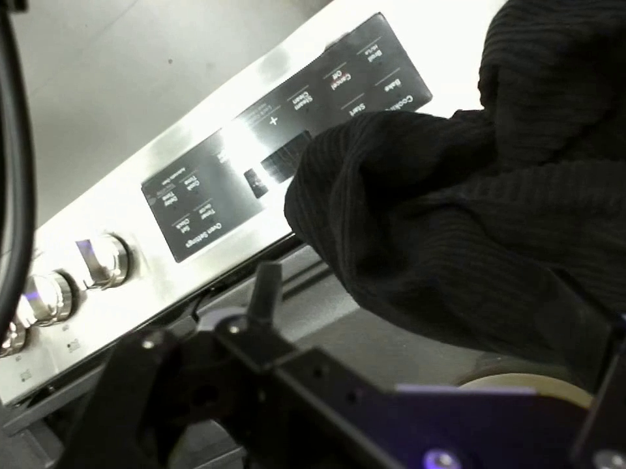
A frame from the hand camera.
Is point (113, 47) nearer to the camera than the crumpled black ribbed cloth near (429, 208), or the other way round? the crumpled black ribbed cloth near (429, 208)
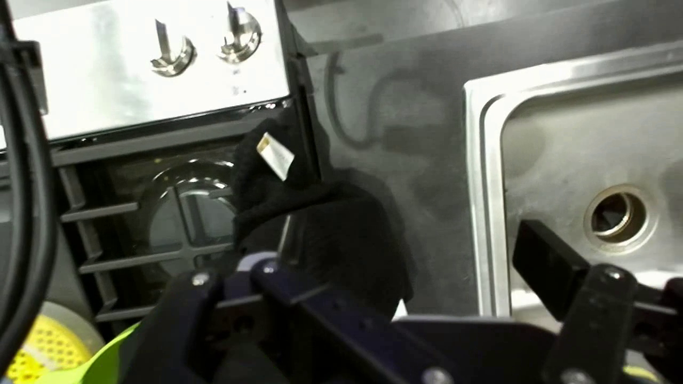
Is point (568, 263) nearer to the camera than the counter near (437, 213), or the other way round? point (568, 263)
